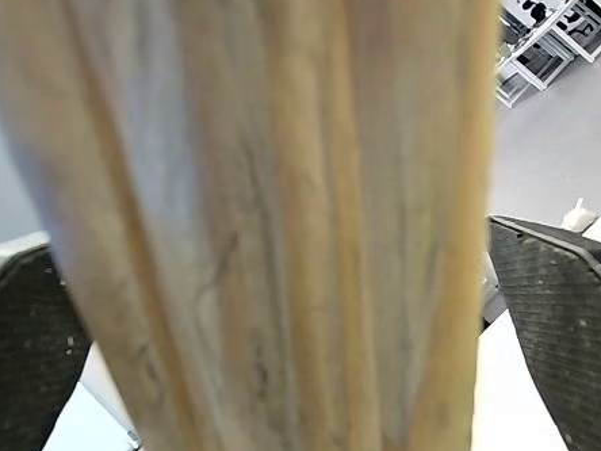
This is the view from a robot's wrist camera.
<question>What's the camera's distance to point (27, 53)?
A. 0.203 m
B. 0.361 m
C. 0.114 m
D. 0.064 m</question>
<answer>D. 0.064 m</answer>
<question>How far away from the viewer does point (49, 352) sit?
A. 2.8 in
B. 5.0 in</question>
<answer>A. 2.8 in</answer>
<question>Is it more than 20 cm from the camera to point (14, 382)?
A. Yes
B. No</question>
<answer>B. No</answer>
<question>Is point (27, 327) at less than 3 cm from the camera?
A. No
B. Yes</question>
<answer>A. No</answer>
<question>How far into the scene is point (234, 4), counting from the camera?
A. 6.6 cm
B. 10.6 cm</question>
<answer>A. 6.6 cm</answer>
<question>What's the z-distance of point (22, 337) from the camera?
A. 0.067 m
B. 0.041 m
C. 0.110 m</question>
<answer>A. 0.067 m</answer>
